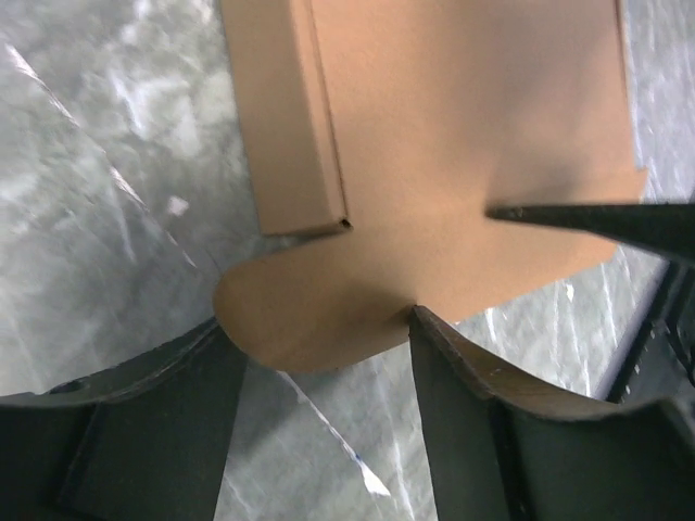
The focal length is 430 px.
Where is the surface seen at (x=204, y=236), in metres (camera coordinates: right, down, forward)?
(-0.049, -0.009, 0.147)

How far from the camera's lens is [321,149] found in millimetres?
114

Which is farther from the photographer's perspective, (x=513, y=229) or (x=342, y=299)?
(x=513, y=229)

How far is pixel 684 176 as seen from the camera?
388mm

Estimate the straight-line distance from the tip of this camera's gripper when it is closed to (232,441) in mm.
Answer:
57

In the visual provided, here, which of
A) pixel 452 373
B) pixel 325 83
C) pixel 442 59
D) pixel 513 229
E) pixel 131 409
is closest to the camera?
pixel 131 409

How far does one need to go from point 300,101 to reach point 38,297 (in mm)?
93

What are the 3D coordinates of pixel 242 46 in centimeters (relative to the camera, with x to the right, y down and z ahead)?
(-3.3, -6.9, 13.5)

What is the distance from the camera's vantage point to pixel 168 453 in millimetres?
83

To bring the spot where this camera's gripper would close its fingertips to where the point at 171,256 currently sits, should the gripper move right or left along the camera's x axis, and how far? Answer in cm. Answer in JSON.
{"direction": "left", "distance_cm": 5.2}

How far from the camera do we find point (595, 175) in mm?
188

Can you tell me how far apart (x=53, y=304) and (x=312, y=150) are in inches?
3.43

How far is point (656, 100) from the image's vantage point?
0.358 metres

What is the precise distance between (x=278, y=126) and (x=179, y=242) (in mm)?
51

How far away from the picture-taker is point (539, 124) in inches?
6.43

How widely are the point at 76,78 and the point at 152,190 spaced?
3.8 centimetres

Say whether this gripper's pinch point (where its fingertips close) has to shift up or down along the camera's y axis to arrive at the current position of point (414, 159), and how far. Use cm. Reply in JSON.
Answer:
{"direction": "up", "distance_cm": 5.0}

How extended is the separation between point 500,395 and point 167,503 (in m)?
0.068

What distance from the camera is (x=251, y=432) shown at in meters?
0.154

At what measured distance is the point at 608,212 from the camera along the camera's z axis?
0.114m

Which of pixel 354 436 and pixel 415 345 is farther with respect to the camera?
pixel 354 436

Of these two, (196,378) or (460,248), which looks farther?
(460,248)

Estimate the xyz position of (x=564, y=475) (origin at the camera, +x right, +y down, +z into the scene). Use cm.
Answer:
(2.6, 2.6, 5.1)

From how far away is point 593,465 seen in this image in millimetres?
45

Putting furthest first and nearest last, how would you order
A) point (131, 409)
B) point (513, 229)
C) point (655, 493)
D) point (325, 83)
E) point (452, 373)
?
point (513, 229) > point (325, 83) > point (452, 373) > point (131, 409) > point (655, 493)

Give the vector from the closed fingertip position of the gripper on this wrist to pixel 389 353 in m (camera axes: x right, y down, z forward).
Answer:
(0.025, 0.023, 0.041)

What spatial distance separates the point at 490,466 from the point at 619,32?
223mm
